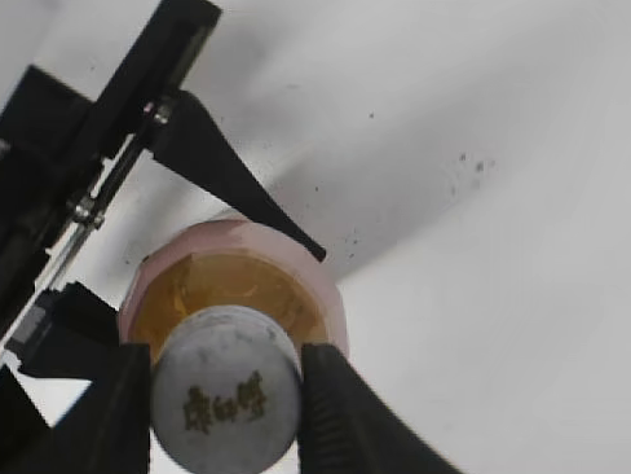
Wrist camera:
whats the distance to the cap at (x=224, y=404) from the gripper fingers 1.2 cm
